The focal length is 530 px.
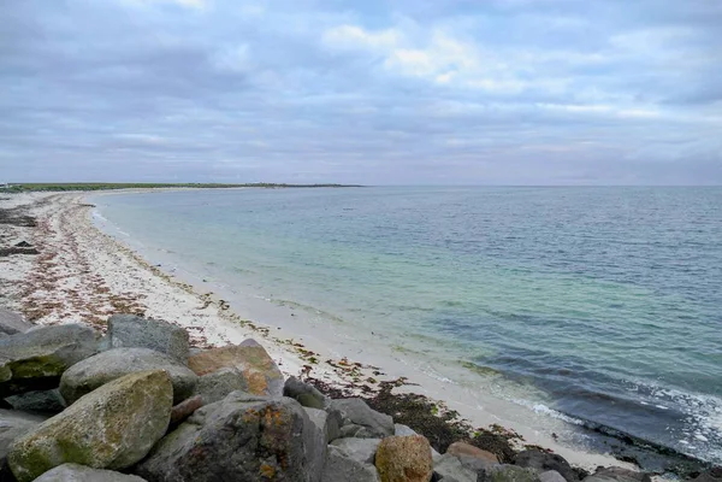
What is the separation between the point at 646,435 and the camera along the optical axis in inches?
461

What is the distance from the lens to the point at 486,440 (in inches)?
435

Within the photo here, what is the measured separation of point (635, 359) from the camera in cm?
1627

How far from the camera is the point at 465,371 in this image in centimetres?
1512

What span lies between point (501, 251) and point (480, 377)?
28147mm

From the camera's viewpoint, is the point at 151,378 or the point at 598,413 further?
the point at 598,413

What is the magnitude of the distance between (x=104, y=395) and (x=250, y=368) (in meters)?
3.94

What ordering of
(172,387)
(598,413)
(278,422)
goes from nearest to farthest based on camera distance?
(278,422)
(172,387)
(598,413)

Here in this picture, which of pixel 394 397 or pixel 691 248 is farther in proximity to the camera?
pixel 691 248

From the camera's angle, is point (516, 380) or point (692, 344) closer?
point (516, 380)

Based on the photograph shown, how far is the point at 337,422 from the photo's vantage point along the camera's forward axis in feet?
26.7

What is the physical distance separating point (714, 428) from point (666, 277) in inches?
831

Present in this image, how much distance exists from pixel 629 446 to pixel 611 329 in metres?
8.77

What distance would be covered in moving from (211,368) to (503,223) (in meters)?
64.8

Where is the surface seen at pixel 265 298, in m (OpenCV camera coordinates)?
(-4.25, 2.54, 23.48)

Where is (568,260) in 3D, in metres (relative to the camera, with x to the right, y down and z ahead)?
(14.47, 1.38, 36.84)

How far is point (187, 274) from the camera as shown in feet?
93.9

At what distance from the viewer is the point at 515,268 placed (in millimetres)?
33281

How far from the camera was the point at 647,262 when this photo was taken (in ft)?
122

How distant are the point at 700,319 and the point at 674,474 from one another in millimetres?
13173

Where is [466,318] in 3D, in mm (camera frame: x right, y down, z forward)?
(4087, 3013, 20516)

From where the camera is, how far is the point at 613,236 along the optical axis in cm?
5481

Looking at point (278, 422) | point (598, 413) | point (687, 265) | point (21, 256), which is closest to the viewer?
point (278, 422)
